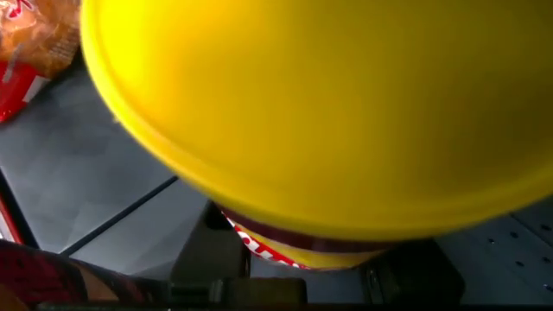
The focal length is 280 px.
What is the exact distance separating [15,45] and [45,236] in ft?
0.61

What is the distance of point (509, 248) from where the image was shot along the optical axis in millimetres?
227

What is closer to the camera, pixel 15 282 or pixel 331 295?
pixel 15 282

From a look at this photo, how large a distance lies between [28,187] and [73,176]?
0.04 meters

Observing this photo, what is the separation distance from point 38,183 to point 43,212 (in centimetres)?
2.9

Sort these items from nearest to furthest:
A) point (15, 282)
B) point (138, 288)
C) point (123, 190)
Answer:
point (15, 282) → point (138, 288) → point (123, 190)

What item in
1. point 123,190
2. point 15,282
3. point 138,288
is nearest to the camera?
point 15,282

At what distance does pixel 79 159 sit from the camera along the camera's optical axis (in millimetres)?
265

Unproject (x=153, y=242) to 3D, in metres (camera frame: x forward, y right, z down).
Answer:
(0.232, -0.100, 0.070)

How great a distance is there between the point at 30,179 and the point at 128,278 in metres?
0.14

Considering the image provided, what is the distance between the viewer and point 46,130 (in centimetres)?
27.8

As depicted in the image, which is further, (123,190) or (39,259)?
(123,190)

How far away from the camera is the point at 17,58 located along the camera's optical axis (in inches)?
10.88

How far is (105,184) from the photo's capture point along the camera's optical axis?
254 millimetres

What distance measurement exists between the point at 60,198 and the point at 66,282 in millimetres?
147

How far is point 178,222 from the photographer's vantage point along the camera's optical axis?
241 millimetres

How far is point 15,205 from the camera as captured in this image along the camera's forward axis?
0.24 meters

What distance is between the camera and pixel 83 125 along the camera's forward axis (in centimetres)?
28.3

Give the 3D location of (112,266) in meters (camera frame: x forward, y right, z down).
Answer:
(0.220, -0.127, 0.086)

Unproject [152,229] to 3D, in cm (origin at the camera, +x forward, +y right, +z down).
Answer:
(23.7, -10.3, 6.1)

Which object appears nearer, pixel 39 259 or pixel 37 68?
pixel 39 259

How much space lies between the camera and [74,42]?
0.29m
